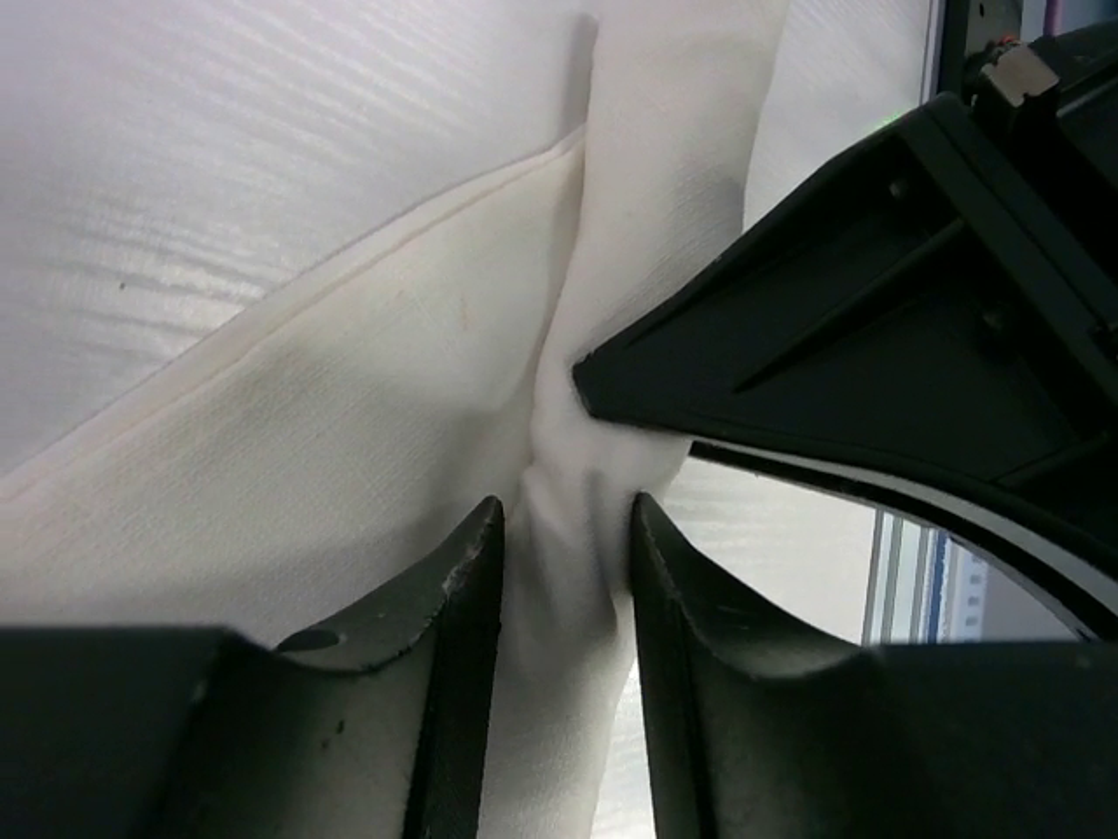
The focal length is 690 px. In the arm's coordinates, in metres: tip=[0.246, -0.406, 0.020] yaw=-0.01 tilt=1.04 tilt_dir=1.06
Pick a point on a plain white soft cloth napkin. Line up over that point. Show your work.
Plain white soft cloth napkin: at (308, 450)
Where the gripper would land: (561, 508)
Error right in the image ≈ -0.050 m
Error up in the image ≈ 0.014 m
Image right, in the arm's axes = (cos(yaw), sin(yaw)) = (cos(-0.01), sin(-0.01)) = (1.000, -0.010)
Image up, in the arm's axes = (-sin(yaw), cos(yaw)) = (0.010, 1.000)
Move = error right * image right + error up * image up = -0.050 * (1.000, -0.010) + 0.014 * (0.010, 1.000) = (-0.050, 0.015) m
Goal = tip + move = (0.246, -0.406) + (-0.050, 0.015) = (0.196, -0.391) m
Length of the move = sqrt((-0.050)^2 + 0.015^2) = 0.052 m
Lined up before the move (within 0.02 m)? 0.052 >= 0.02, so no
